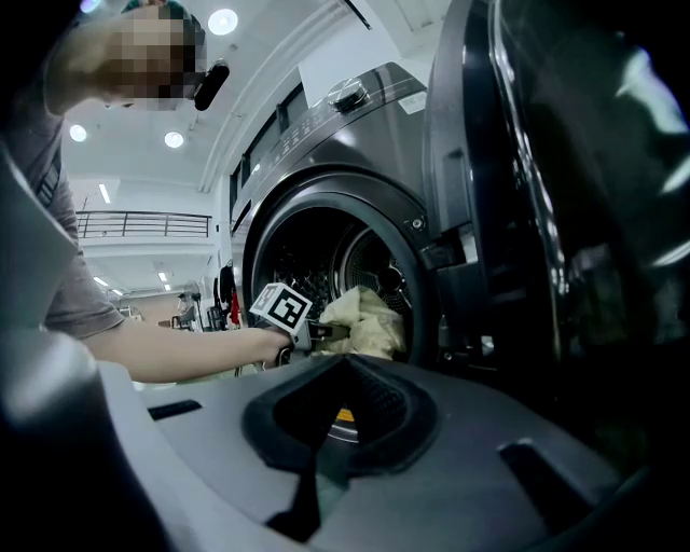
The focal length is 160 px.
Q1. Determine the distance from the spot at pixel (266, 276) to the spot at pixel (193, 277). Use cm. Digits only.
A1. 624.4

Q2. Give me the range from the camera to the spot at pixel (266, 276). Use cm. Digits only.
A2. 39.2

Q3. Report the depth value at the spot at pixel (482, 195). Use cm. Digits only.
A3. 6.5

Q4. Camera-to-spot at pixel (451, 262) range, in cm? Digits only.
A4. 10.9

